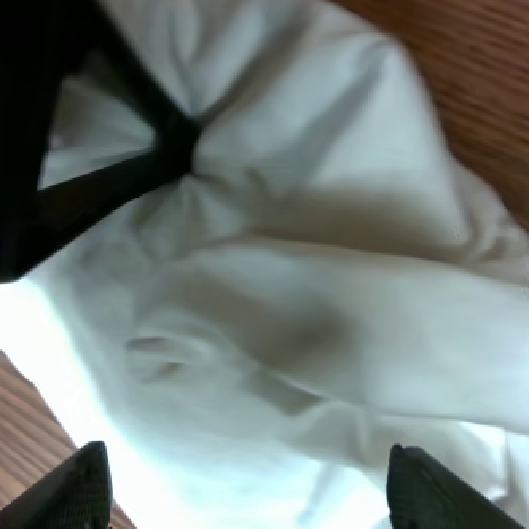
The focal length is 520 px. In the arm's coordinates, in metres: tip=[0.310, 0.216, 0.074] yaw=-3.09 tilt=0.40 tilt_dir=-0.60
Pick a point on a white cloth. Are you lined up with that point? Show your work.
White cloth: at (303, 314)
Going straight down, the gripper lands at: (315, 380)
Gap right in the image ≈ -0.004 m
Gap up in the image ≈ 0.017 m
Image right, in the arm's axes = (cos(yaw), sin(yaw)) = (cos(-3.09), sin(-3.09)) = (-0.999, -0.052)
Image up, in the arm's axes = (-sin(yaw), cos(yaw)) = (0.052, -0.999)
Move = gap right × image right + gap up × image up = -0.004 × (-0.999, -0.052) + 0.017 × (0.052, -0.999) = (0.005, -0.017) m
Goal = tip + move = (0.310, 0.216) + (0.005, -0.017) = (0.315, 0.199) m
Length of the move = √(0.005² + (-0.017)²) = 0.018 m
Lined up (within 0.02 m)? 0.018 < 0.02, so yes
